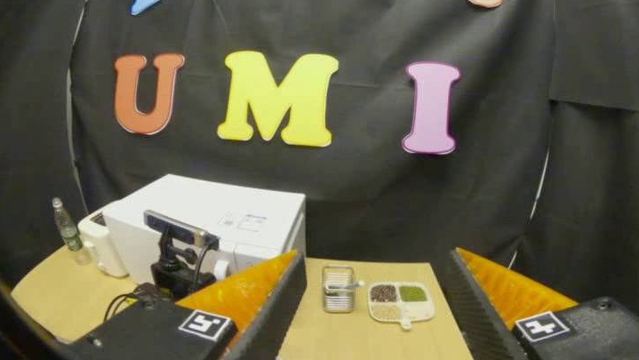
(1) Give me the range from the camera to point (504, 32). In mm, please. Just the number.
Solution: 651
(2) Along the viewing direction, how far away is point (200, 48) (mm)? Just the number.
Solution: 796
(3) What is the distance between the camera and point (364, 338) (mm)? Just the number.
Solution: 537
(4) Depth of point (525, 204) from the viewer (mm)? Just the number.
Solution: 818
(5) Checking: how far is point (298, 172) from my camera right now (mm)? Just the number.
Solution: 911
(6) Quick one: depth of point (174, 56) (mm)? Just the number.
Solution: 808
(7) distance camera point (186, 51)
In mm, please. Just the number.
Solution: 800
